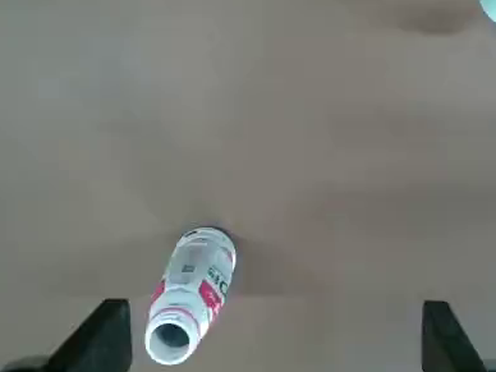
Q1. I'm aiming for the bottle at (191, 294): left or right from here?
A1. left

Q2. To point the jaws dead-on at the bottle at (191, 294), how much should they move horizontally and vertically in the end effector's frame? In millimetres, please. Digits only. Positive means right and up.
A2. [-89, -100]

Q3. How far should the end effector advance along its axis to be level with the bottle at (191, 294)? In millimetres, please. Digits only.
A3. 233

